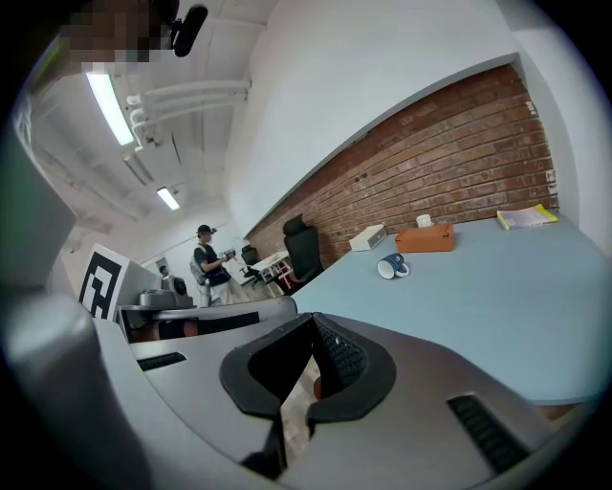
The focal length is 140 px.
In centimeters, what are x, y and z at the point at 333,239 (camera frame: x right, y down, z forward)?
(21.1, -3.8, 139.2)

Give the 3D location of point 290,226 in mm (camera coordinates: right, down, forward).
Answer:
(-223, -182, 1497)

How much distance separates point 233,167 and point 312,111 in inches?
87.57

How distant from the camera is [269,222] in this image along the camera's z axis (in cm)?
243.6

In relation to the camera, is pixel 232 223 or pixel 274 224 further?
pixel 232 223

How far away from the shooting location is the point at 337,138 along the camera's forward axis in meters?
0.76

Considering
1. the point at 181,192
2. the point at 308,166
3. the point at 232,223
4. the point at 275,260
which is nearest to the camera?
the point at 308,166

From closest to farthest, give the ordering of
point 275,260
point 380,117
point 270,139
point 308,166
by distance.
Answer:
point 380,117 < point 308,166 < point 270,139 < point 275,260

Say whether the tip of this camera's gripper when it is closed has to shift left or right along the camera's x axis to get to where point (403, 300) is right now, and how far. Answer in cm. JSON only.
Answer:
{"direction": "right", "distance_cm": 26.8}

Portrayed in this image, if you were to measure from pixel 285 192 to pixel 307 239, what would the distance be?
21.16 inches

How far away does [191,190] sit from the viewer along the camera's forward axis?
306.9 cm

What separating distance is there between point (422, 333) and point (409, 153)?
82.9 cm

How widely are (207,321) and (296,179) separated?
129.1 cm

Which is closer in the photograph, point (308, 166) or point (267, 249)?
point (308, 166)

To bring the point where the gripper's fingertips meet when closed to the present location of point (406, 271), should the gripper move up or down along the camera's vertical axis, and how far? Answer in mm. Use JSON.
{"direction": "down", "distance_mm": 46}

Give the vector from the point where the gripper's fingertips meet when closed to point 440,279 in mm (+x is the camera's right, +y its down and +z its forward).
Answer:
(393, 56, 237)

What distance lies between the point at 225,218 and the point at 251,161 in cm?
279.3

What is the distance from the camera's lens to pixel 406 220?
2.604 feet

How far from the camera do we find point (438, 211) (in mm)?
627

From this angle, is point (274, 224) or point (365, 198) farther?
point (274, 224)

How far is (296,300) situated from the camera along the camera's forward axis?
0.65 metres

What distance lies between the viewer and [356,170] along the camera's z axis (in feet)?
2.98

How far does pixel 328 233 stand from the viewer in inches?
55.30

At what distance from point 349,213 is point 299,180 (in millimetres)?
513

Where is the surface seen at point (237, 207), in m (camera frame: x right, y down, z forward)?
(-1.769, -0.874, 3.194)

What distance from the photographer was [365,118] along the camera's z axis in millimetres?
583

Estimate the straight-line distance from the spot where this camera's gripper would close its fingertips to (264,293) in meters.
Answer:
3.26
